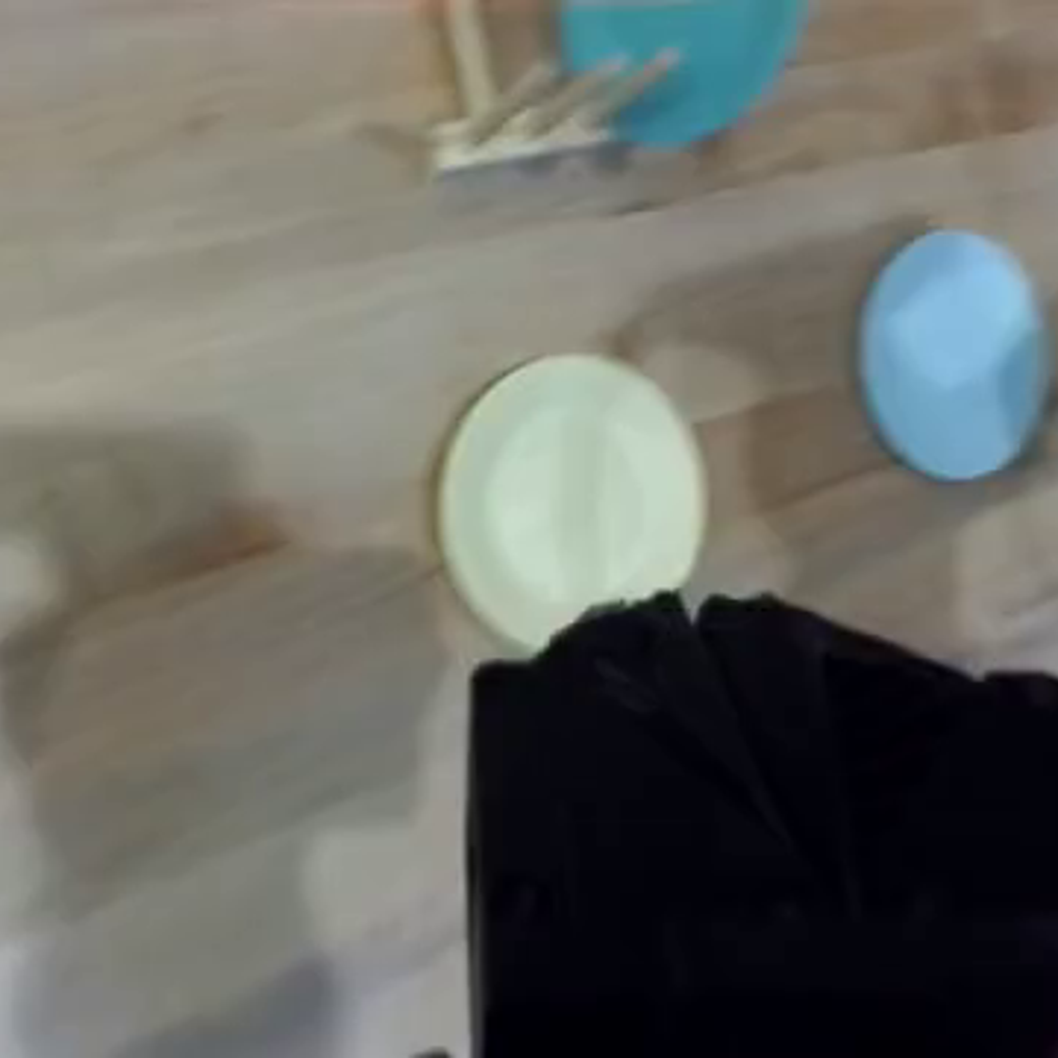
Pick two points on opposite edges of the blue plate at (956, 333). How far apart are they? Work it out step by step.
True size ≈ 11.4 cm
Edge pixels: (955, 233), (955, 480)
Apparent size = 480 − 233 = 247 px
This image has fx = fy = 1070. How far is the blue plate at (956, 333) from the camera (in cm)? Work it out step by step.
Depth = focal length × true size / apparent size = 1070 × 11.4 / 247 = 49.4 cm
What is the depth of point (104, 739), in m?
0.35
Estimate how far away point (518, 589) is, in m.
0.41
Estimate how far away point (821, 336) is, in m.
0.47
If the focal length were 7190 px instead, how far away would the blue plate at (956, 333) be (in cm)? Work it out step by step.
Depth = focal length × true size / apparent size = 7190 × 11.4 / 247 = 331.8 cm
